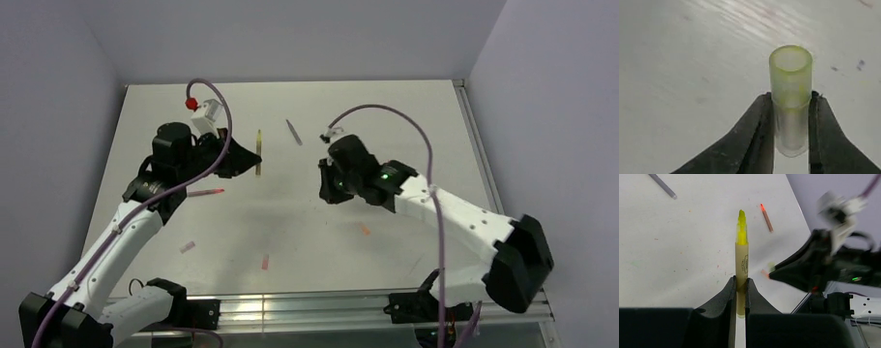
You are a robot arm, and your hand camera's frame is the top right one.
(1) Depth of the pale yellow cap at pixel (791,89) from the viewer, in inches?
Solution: The camera is 5.4 inches from the pale yellow cap at pixel (791,89).
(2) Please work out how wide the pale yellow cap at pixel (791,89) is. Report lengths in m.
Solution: Something like 0.012 meters.
